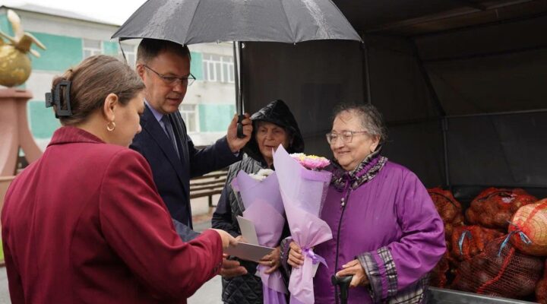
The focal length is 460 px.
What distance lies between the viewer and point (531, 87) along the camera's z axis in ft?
15.3

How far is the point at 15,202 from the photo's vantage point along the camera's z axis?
146cm

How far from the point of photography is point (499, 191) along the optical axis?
393 cm

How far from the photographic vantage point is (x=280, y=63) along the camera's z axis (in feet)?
13.7

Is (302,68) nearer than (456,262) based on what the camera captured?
No

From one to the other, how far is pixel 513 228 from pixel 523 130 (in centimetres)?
229

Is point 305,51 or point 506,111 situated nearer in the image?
point 305,51

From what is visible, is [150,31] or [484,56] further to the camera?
[484,56]

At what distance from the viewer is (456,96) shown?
17.3 ft

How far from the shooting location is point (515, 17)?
14.4 ft

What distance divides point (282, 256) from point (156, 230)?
3.68 feet

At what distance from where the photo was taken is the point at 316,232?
219 cm

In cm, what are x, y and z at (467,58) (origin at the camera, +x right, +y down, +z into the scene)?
(207, -99, 495)

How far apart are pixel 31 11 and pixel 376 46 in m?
16.9

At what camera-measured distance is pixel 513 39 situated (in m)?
4.56

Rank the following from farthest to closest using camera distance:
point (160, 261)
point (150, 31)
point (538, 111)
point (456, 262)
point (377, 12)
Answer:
point (538, 111) → point (377, 12) → point (456, 262) → point (150, 31) → point (160, 261)

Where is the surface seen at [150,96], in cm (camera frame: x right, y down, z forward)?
(-62, -28, 232)

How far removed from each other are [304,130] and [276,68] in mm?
616

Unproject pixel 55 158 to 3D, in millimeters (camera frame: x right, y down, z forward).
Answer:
(-665, 20, 1419)

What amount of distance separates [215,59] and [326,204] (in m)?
22.2

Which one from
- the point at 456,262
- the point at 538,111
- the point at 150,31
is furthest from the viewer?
the point at 538,111

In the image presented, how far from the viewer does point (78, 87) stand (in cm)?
144

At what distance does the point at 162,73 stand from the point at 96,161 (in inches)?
40.9
